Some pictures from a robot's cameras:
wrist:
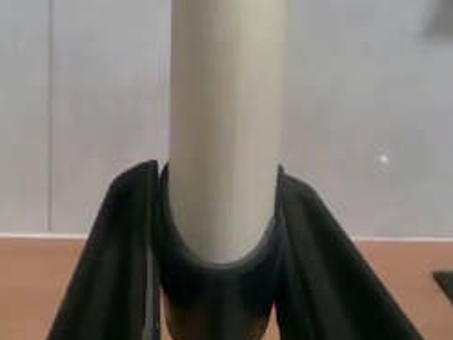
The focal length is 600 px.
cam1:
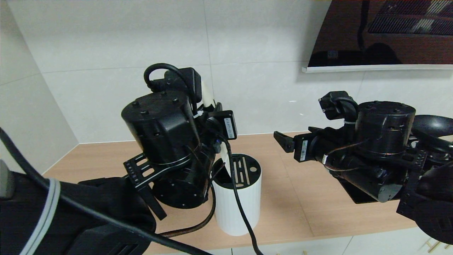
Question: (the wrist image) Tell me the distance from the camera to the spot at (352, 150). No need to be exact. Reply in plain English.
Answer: I'd say 771 mm.

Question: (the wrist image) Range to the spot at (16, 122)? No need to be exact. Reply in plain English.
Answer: That's 650 mm.

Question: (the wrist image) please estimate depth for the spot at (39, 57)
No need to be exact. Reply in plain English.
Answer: Close to 615 mm.

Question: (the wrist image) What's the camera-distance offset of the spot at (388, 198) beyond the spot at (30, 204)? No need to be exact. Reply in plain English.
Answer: Something like 119 mm.

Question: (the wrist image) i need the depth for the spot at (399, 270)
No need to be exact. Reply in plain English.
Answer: The spot at (399, 270) sits about 798 mm away.

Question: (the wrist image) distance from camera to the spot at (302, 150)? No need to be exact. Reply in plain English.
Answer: The spot at (302, 150) sits about 754 mm away.

